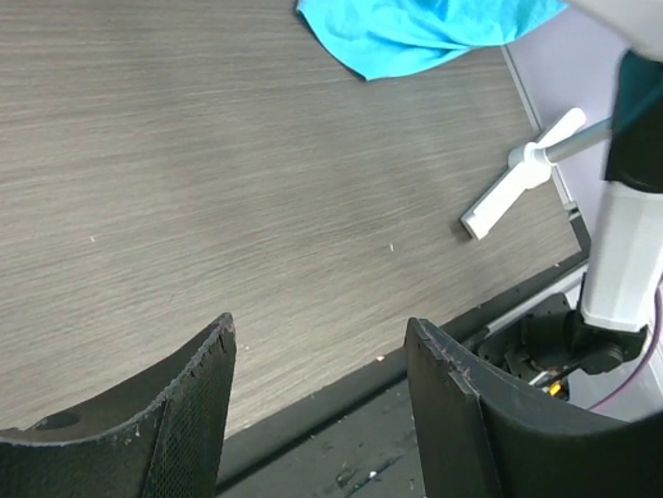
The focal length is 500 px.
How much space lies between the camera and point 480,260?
601 mm

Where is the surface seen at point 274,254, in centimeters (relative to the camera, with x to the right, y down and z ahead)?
(-5.0, 0.5, 44.7)

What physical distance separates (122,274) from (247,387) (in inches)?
5.13

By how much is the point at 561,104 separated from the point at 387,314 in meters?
0.533

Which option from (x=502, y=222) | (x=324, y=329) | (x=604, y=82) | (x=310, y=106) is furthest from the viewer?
(x=604, y=82)

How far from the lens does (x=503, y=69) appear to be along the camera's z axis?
74.2cm

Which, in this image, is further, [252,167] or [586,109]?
[586,109]

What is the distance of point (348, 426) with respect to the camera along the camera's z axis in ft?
1.447

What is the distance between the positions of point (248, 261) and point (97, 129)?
0.156 meters

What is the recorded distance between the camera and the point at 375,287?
500 mm

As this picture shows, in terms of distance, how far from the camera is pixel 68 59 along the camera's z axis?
1.288ft

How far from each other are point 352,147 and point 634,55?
0.906ft

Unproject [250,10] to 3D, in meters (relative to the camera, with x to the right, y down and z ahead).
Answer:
(-0.081, -0.237, 0.505)

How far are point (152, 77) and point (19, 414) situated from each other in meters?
0.278

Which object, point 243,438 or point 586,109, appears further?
point 586,109

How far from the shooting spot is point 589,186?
0.795 m

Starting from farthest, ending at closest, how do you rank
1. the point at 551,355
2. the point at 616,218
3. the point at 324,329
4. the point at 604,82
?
the point at 604,82, the point at 551,355, the point at 324,329, the point at 616,218

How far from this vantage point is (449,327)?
54.7cm

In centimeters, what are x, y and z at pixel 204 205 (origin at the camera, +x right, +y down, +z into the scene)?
(-10.6, -3.6, 42.2)

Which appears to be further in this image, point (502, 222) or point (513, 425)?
point (502, 222)

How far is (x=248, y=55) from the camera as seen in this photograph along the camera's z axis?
1.605 feet

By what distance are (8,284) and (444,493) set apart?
330 millimetres

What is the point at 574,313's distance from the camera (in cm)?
52.9
